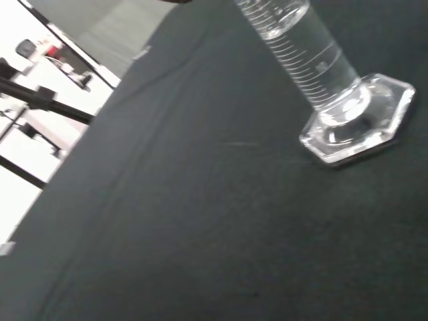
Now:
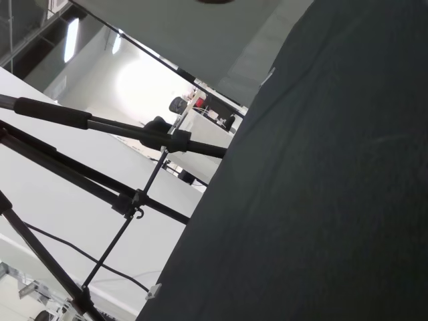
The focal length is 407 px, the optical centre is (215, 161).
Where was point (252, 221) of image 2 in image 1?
[124, 190]
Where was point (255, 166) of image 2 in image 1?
[128, 140]
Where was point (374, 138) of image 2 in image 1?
[235, 139]
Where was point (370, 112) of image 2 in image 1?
[234, 117]
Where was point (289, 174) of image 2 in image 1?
[163, 154]
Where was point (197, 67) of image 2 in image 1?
[58, 14]
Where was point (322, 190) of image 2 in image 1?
[191, 173]
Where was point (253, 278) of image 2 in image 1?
[124, 238]
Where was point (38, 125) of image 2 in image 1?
out of view
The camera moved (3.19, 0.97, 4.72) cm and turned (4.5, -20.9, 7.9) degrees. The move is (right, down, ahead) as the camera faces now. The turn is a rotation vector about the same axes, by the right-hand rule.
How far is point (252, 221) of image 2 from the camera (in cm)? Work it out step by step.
Same point in image 1: (124, 190)
Lens distortion: small
Corrected for the turn = (124, 190) rotated by (-4.5, 20.9, -7.9) degrees = (281, 224)
Disparity in x = 281 − 252 = 29 px
Pixels from centre = 281 − 215 = 66 px
Depth = (focal length × move right − pixels from centre × move ahead) / disparity = (407 × 3.19 − 66 × 4.72) / 29 = (1298.33 − 311.52) / 29 = 986.81 / 29 = 34.0 cm
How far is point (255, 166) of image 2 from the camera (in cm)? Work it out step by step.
Same point in image 1: (128, 140)
Lens distortion: small
Corrected for the turn = (128, 140) rotated by (-4.5, 20.9, -7.9) degrees = (278, 174)
Disparity in x = 278 − 255 = 23 px
Pixels from centre = 278 − 215 = 63 px
Depth = (focal length × move right − pixels from centre × move ahead) / disparity = (407 × 3.19 − 63 × 4.72) / 23 = (1298.33 − 297.36) / 23 = 1000.97 / 23 = 43.5 cm
